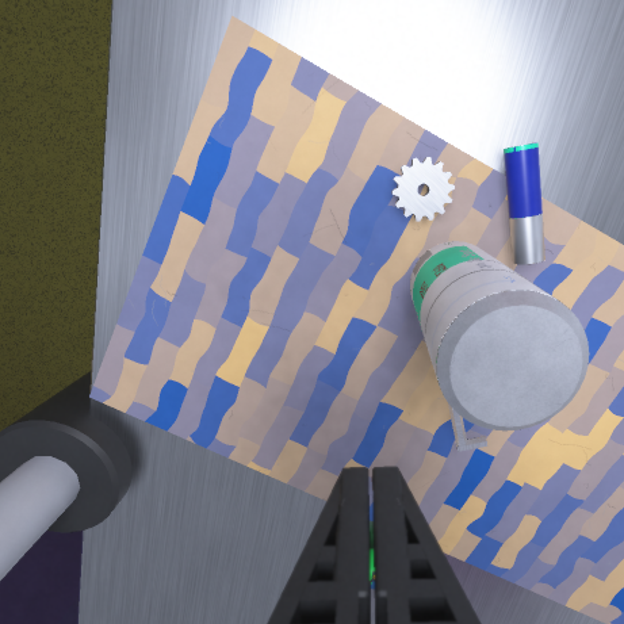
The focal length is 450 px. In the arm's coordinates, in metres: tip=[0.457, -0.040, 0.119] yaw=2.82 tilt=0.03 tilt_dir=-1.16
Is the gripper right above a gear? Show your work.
Gear: pixel (433, 191)
Going straight down, the gripper lands at: (373, 293)
Gap right in the picture: about 0.034 m
Gap up in the picture: about 0.061 m
Picture right, in the arm's axes = (cos(yaw), sin(yaw)) = (cos(2.82), sin(2.82)) = (-0.949, 0.316)
Picture up, in the arm's axes = (-sin(yaw), cos(yaw)) = (-0.316, -0.949)
Move = gap right * picture right + gap up * picture up = 0.034 * (-0.949, 0.316) + 0.061 * (-0.316, -0.949) = (-0.052, -0.047) m
Target = tip + move = (0.457, -0.040) + (-0.052, -0.047) = (0.405, -0.087) m
Length of the move = sqrt((-0.052)^2 + (-0.047)^2) = 0.070 m
Lined up (within 0.02 m)? 0.070 >= 0.02, so no
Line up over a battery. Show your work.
Battery: pixel (524, 203)
Going straight down, the gripper lands at: (373, 293)
Gap right in the picture: about 0.084 m
Gap up in the picture: about 0.054 m
Picture right, in the arm's axes = (cos(yaw), sin(yaw)) = (cos(2.82), sin(2.82)) = (-0.949, 0.316)
Picture up, in the arm's axes = (-sin(yaw), cos(yaw)) = (-0.316, -0.949)
Move = gap right * picture right + gap up * picture up = 0.084 * (-0.949, 0.316) + 0.054 * (-0.316, -0.949) = (-0.097, -0.025) m
Target = tip + move = (0.457, -0.040) + (-0.097, -0.025) = (0.360, -0.065) m
Length of the move = sqrt((-0.097)^2 + (-0.025)^2) = 0.100 m
Lined up to begin with (within 0.02 m)? 0.100 >= 0.02, so no
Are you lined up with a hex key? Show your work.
Hex key: pixel (460, 433)
Going straight down, the gripper lands at: (373, 293)
Gap right in the picture: about 0.058 m
Gap up in the picture: about -0.097 m
Picture right, in the arm's axes = (cos(yaw), sin(yaw)) = (cos(2.82), sin(2.82)) = (-0.949, 0.316)
Picture up, in the arm's axes = (-sin(yaw), cos(yaw)) = (-0.316, -0.949)
Move = gap right * picture right + gap up * picture up = 0.058 * (-0.949, 0.316) + (-0.097) * (-0.316, -0.949) = (-0.024, 0.110) m
Target = tip + move = (0.457, -0.040) + (-0.024, 0.110) = (0.433, 0.070) m
Length of the move = sqrt((-0.024)^2 + 0.110^2) = 0.113 m
Lined up (within 0.02 m)? 0.113 >= 0.02, so no
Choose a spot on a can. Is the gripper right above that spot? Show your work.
Can: pixel (496, 339)
Going straight down, the gripper lands at: (373, 293)
Gap right in the picture: about 0.042 m
Gap up in the picture: about 0.017 m, ignoring height (the point only appears below the landing spot because of the viewpoint)
Picture right, in the arm's axes = (cos(yaw), sin(yaw)) = (cos(2.82), sin(2.82)) = (-0.949, 0.316)
Picture up, in the arm's axes = (-sin(yaw), cos(yaw)) = (-0.316, -0.949)
Move = gap right * picture right + gap up * picture up = 0.042 * (-0.949, 0.316) + 0.017 * (-0.316, -0.949) = (-0.045, -0.003) m
Target = tip + move = (0.457, -0.040) + (-0.045, -0.003) = (0.412, -0.043) m
Length of the move = sqrt((-0.045)^2 + (-0.003)^2) = 0.045 m
Lined up (within 0.02 m)? 0.045 >= 0.02, so no
